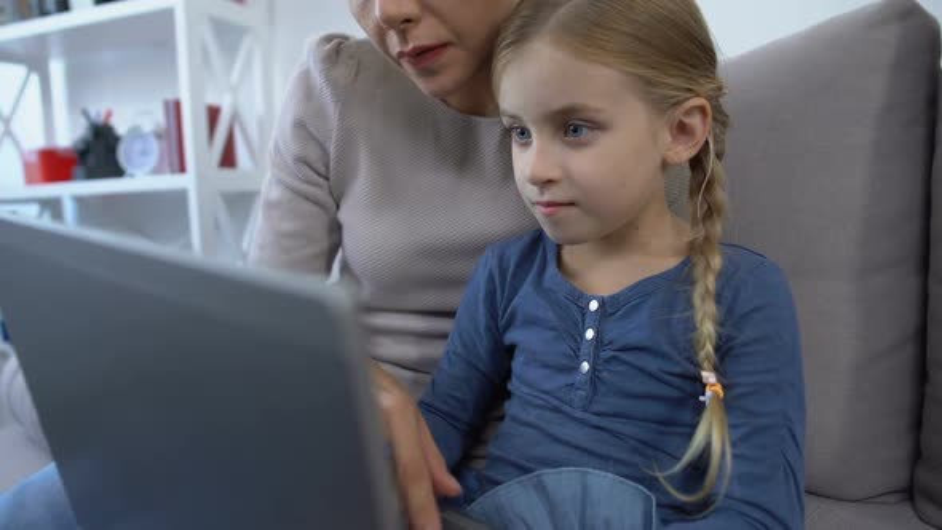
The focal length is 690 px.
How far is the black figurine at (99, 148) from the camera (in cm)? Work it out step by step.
Edge pixels: (86, 109), (86, 179)
True size ≈ 19.0 cm
Size in the image = 179 - 109 = 70 px
Distance from the camera = focal length · true size / size in the image = 690 · 19.0 / 70 = 187.3 cm
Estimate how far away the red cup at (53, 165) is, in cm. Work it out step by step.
Edge pixels: (23, 165), (77, 165)
True size ≈ 15.0 cm
Size in the image = 77 - 23 = 54 px
Distance from the camera = focal length · true size / size in the image = 690 · 15.0 / 54 = 191.7 cm
